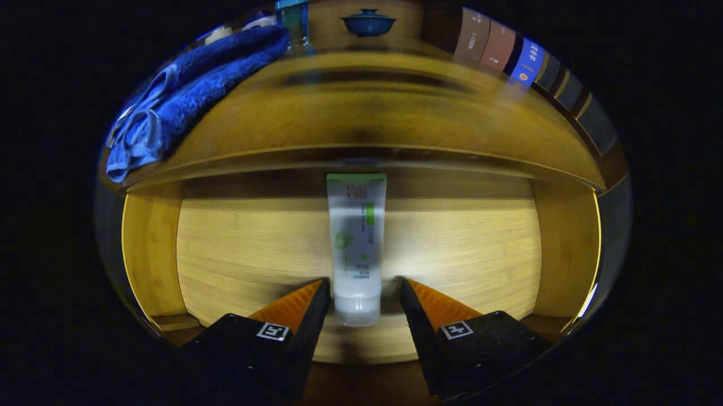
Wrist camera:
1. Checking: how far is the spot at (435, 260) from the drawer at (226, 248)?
Straight line: 21.2 centimetres.
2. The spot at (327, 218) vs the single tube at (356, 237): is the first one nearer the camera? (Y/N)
N
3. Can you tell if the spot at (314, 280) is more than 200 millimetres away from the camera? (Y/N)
N
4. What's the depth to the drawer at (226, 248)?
About 15.2 centimetres from the camera.
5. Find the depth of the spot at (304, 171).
Looks like 17.3 centimetres.
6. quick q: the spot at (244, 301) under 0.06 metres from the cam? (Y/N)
N
